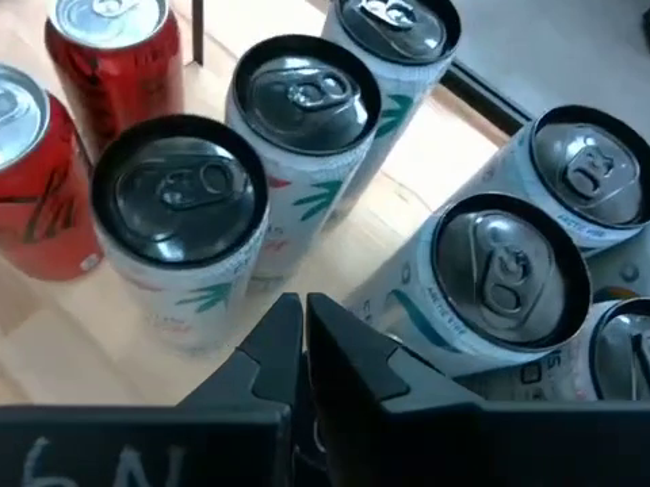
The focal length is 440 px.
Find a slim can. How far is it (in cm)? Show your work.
Pixel: (180, 194)
Edges: (98, 232), (264, 232)
Span in pixels = 264 - 98 = 166 px
True span ≈ 4.9 cm
Distance = focal length · true span / span in pixels = 440 · 4.9 / 166 = 13.0 cm
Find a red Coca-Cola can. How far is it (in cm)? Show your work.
Pixel: (111, 38)
Edges: (63, 84), (180, 37)
Span in pixels = √((180 - 63)² + (84 - 37)²) = 126 px
True span ≈ 6.1 cm
Distance = focal length · true span / span in pixels = 440 · 6.1 / 126 = 21.3 cm
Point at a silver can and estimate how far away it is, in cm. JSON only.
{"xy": [400, 34], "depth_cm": 17.6}
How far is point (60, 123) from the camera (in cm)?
18.2
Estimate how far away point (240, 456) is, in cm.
3.7
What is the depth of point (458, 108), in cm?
43.6
